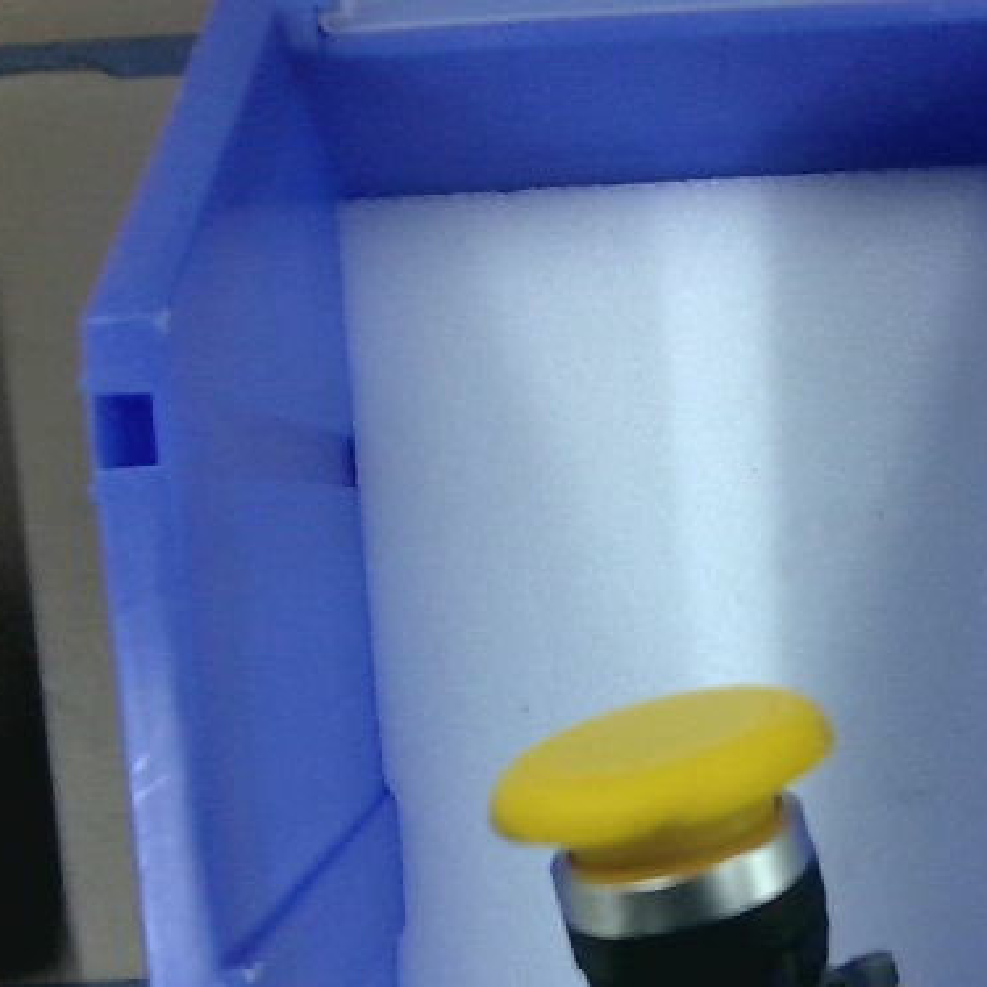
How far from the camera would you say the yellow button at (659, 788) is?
14.2 cm.
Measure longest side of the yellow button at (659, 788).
4.3 cm.
